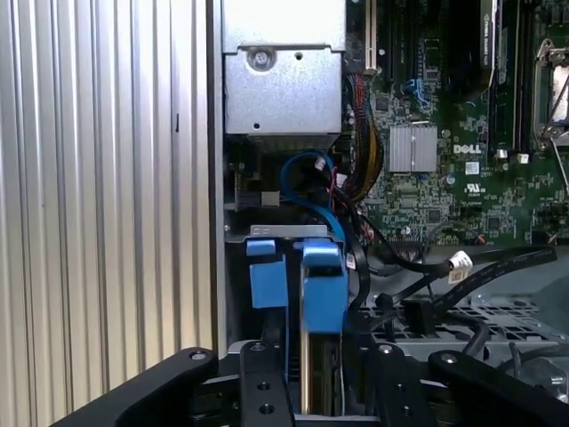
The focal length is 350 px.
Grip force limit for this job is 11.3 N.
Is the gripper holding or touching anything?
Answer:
Hard to tell; it's right by the blue tabs.
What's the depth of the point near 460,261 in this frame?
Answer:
21 centimetres
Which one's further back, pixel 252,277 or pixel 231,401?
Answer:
pixel 252,277
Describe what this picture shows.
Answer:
A top-down wrist-camera view of an open Dell computer, with a green circuit board, a metal box, bundles of cables and blue plastic tabs near a black gripper, next to a ribbed metallic surface.
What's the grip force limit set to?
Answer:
11.3 N
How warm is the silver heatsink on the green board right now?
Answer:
Can't tell from a photo.
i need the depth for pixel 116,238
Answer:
36 centimetres
